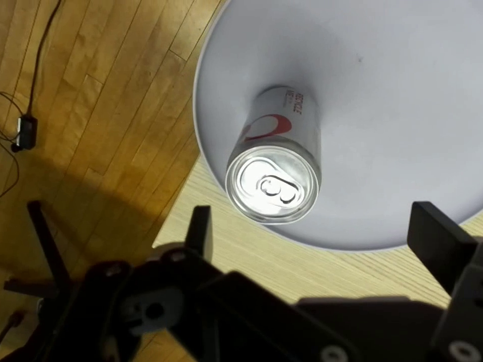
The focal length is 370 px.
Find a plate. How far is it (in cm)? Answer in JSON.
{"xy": [429, 74], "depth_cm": 26.6}
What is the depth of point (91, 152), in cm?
131.4
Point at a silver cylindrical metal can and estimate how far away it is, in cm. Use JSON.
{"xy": [272, 175], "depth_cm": 21.0}
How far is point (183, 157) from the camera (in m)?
1.27
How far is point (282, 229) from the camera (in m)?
0.35
